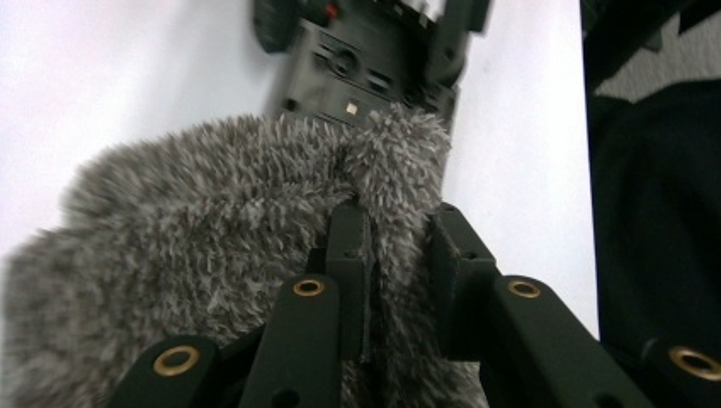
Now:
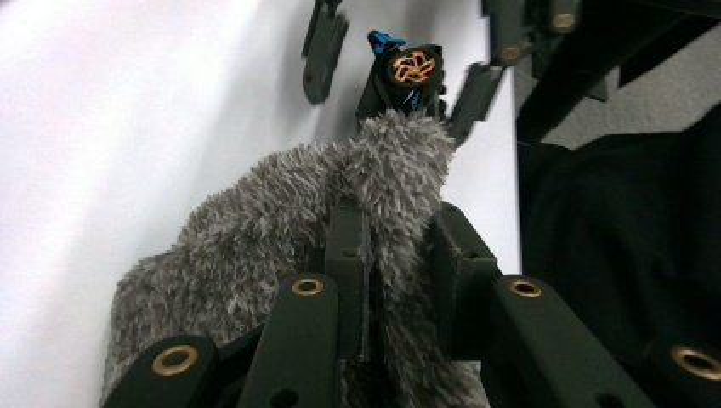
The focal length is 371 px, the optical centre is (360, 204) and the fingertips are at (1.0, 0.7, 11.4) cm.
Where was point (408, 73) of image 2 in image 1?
out of view
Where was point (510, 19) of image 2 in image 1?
out of view
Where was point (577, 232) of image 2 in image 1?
[647, 192]
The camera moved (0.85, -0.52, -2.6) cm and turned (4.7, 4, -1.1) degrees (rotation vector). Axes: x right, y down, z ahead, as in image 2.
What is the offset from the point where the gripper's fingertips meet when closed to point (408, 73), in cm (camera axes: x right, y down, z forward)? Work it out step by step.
In image 1: out of view, so can't triangulate
Depth ≈ 14.2 cm
Right of the camera = (x − centre x) × depth ÷ focal length = (408 − 360) × 14.2 ÷ 371 = 1.8 cm
Down from the camera = (y − centre y) × depth ÷ focal length = (73 − 204) × 14.2 ÷ 371 = -5.0 cm
From the fingertips = (right, down, depth) − fingertips = (1.8, -5.0, 14.2) − (1.0, 0.7, 11.4) = (0.8, -5.7, 2.8) cm
Would closing now pinch that exact spot? no
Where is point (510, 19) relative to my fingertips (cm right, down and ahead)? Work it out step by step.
In image 1: out of view, so can't triangulate
Depth ≈ 14.4 cm
Right of the camera = (x − centre x) × depth ÷ focal length = (510 − 360) × 14.4 ÷ 371 = 5.8 cm
Down from the camera = (y − centre y) × depth ÷ focal length = (19 − 204) × 14.4 ÷ 371 = -7.2 cm
From the fingertips = (right, down, depth) − fingertips = (5.8, -7.2, 14.4) − (1.0, 0.7, 11.4) = (4.8, -7.9, 3.0) cm
Would closing now pinch that exact spot? no
